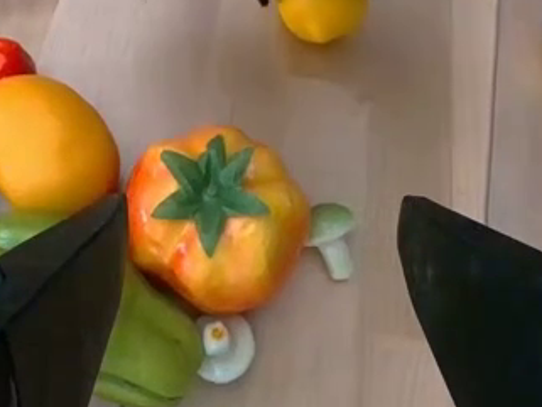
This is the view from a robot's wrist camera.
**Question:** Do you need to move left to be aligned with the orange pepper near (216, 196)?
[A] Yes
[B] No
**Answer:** A

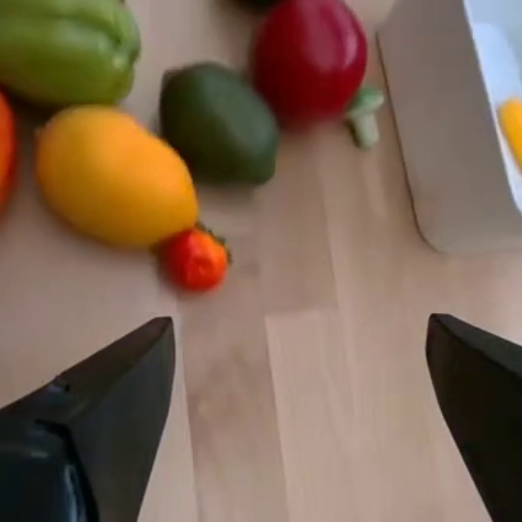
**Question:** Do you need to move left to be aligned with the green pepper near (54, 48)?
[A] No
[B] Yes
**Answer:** B

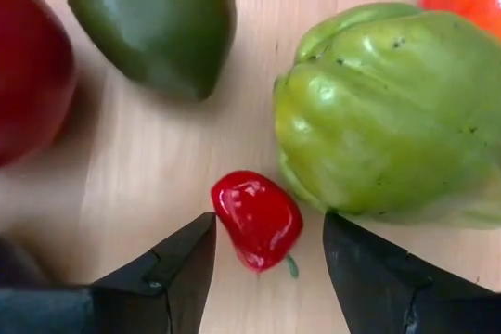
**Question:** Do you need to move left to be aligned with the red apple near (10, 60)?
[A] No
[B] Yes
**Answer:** B

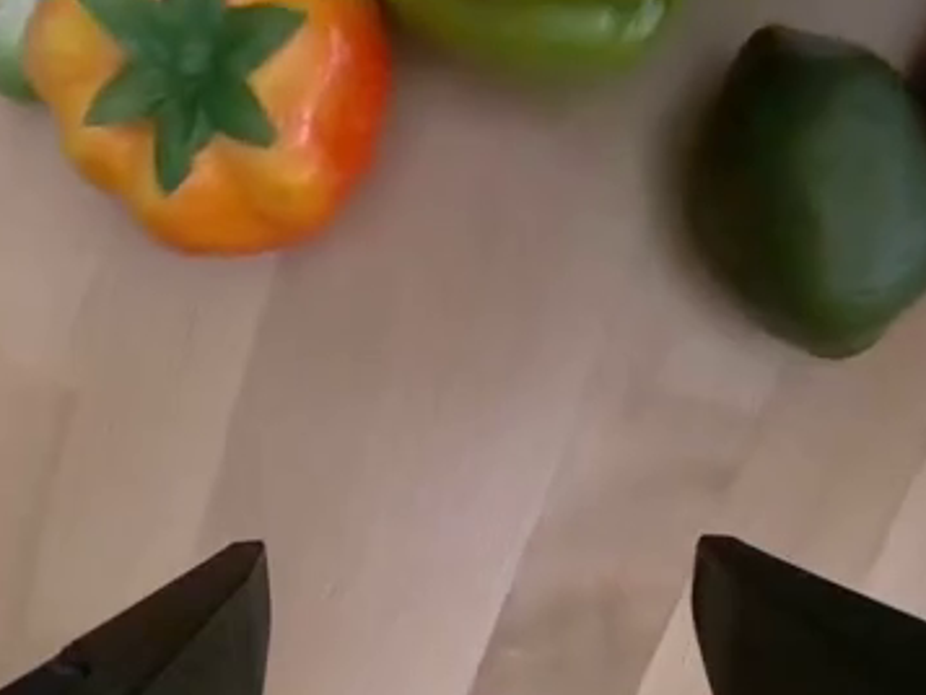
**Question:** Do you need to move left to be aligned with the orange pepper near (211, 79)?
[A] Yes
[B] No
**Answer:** A

